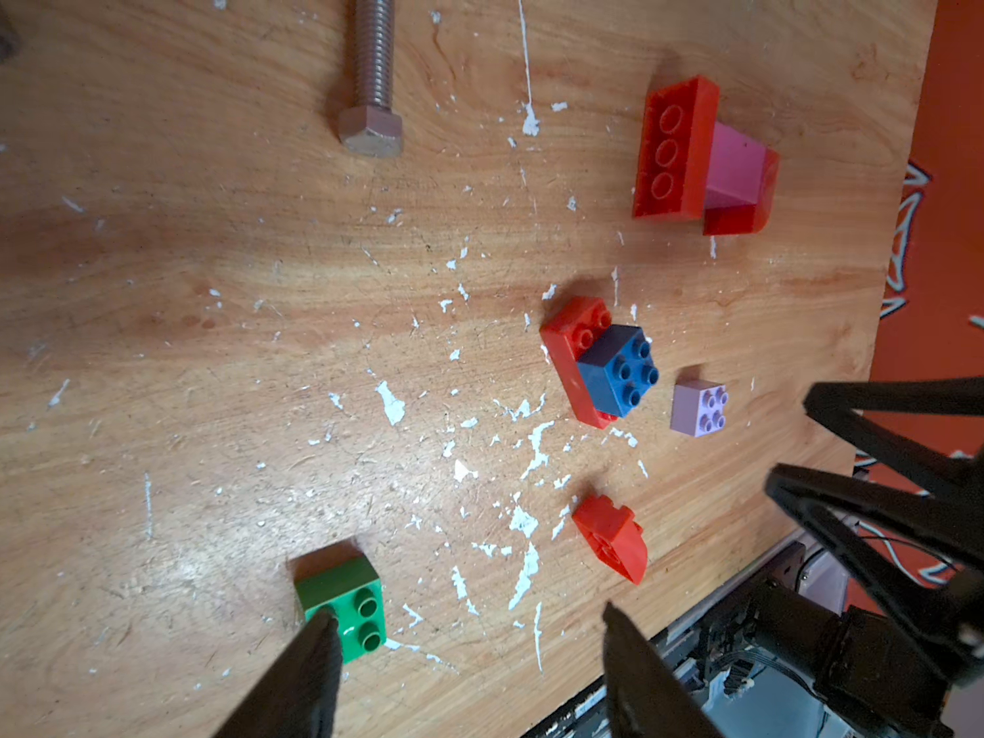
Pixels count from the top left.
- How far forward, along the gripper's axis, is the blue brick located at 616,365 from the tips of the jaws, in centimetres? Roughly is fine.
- ~14 centimetres
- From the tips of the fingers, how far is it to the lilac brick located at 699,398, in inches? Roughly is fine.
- ~10 inches
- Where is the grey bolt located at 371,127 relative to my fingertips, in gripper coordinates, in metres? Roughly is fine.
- left by 0.03 metres, up by 0.09 metres, forward by 0.11 metres
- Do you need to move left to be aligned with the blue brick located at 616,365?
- no
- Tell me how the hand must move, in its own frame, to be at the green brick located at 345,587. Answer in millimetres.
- left by 48 millimetres, down by 65 millimetres, forward by 65 millimetres
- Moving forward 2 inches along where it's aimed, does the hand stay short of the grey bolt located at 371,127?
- yes
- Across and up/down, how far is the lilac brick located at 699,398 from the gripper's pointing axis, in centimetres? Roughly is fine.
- right by 16 centimetres, down by 6 centimetres
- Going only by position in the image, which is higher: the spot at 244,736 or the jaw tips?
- the jaw tips
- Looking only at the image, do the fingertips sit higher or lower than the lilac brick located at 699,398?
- lower
